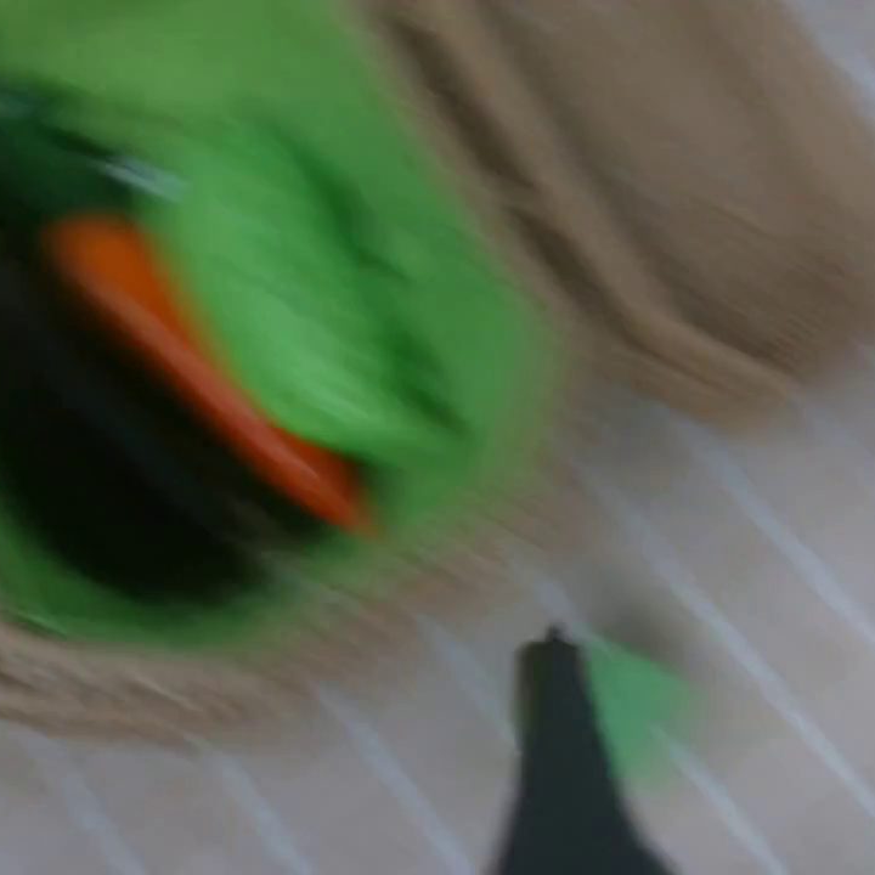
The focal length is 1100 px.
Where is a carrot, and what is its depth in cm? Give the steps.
Pixel: (197, 365)
Endpoints: (69, 218), (352, 529)
Size in the image = sqrt((352 - 69)**2 + (529 - 218)**2) = 420 px
Real size ~ 13.2 cm
Distance = focal length * real size / size in the image = 1100 * 13.2 / 420 = 34.6 cm
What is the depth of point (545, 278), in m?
0.26
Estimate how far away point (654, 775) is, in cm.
35.0
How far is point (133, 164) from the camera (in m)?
0.36
